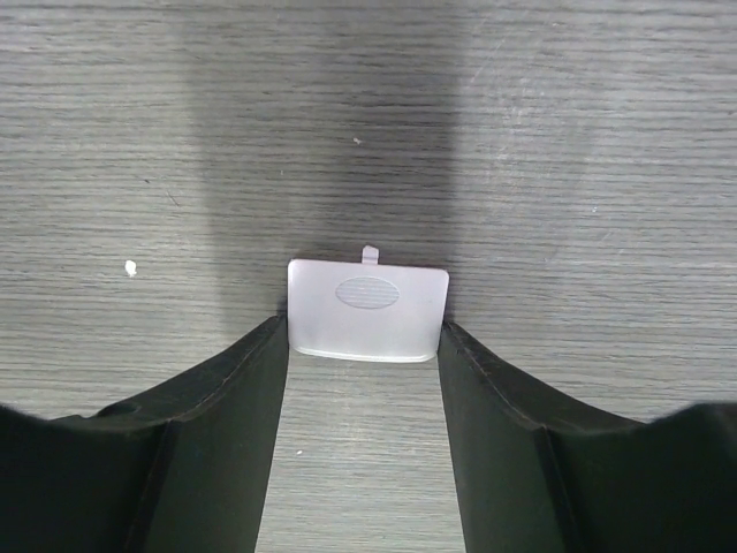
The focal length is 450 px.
distance from camera to the small white battery cover at pixel (366,309) - 14.0 cm
